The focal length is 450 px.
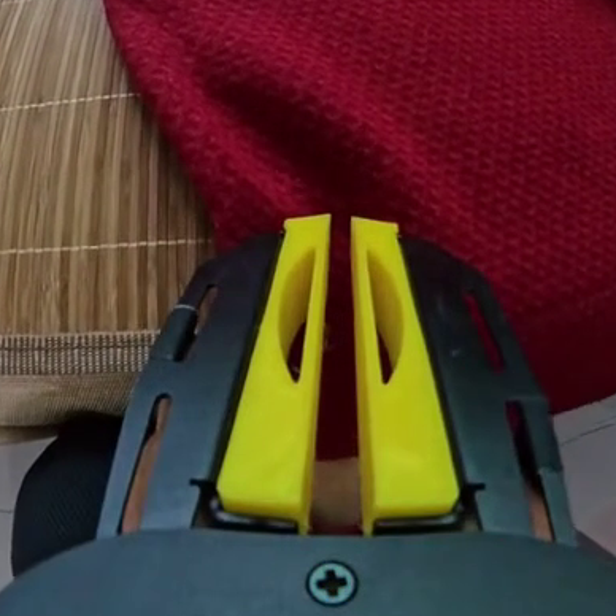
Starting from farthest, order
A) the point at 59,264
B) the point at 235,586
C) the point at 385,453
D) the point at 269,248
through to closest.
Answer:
the point at 59,264
the point at 269,248
the point at 385,453
the point at 235,586

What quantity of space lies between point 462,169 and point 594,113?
9.0 centimetres

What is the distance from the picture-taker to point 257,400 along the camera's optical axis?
7.9 cm

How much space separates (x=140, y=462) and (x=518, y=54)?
0.720 feet

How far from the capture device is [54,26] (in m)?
0.162

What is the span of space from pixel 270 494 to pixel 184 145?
124mm

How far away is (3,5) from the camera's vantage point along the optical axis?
16.0 centimetres

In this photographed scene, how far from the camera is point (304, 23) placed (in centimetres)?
16.3

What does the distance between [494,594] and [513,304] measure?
0.421 feet

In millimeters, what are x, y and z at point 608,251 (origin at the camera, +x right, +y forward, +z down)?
(129, 165, -20)

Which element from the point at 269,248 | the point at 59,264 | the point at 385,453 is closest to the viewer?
the point at 385,453

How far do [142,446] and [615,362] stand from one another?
201 mm

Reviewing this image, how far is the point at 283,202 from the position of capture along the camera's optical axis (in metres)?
0.152

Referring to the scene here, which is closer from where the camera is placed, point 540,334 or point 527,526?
point 527,526

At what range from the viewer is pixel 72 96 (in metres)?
0.159

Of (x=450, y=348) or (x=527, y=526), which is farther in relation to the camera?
(x=450, y=348)

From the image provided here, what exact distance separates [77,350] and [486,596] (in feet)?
0.479

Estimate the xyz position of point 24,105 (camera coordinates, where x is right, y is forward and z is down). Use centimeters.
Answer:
(-12.3, 15.6, -8.1)

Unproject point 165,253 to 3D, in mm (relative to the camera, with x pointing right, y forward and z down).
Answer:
(-52, 157, -19)

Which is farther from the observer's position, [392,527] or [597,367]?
[597,367]

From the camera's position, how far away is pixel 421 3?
0.564ft

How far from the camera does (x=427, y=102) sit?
164 mm

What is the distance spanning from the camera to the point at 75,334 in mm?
150
